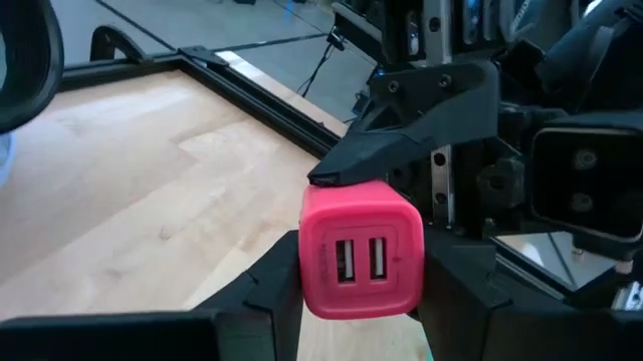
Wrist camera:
Question: To pick up the red adapter, how wide is it across? In centimeters, please. Reply in plain English.
Answer: The red adapter is roughly 3.3 centimetres across.

